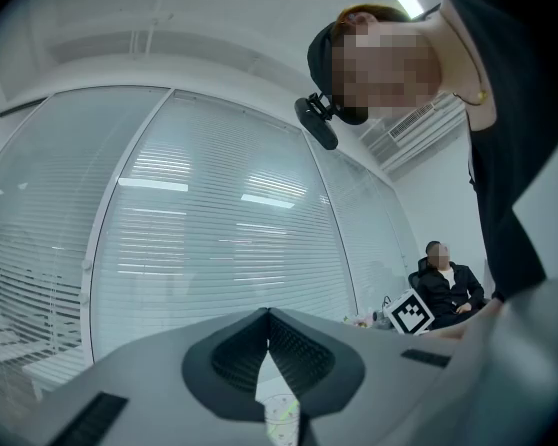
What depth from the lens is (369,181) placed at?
1.67 meters

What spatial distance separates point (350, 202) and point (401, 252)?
0.94 metres

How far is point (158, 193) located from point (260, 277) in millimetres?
492

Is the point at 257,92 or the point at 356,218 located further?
the point at 257,92

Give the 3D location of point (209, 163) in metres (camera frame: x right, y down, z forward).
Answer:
(-0.311, -0.276, 0.623)

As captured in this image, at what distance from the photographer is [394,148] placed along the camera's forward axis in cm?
227.8

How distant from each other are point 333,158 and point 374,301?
4.012ft

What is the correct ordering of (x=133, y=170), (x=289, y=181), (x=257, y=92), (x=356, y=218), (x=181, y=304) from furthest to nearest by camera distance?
1. (x=257, y=92)
2. (x=356, y=218)
3. (x=289, y=181)
4. (x=133, y=170)
5. (x=181, y=304)

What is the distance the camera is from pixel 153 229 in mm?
397

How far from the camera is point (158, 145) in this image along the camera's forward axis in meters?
0.51

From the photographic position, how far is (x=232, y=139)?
771 mm

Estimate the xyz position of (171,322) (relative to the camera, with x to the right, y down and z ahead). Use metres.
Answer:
(-0.309, 0.290, 0.322)

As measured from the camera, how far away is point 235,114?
903mm

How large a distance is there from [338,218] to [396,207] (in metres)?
1.70

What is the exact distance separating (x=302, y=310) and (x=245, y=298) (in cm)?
24.8

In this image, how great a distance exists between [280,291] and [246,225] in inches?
11.54

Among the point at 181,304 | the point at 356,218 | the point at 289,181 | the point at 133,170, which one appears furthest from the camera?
the point at 356,218

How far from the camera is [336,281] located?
721mm

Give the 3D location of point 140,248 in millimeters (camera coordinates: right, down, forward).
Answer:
(-427, 75, 354)

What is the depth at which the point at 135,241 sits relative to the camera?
1.152ft

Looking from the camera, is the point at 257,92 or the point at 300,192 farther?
the point at 257,92

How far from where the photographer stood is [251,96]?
1.12 metres
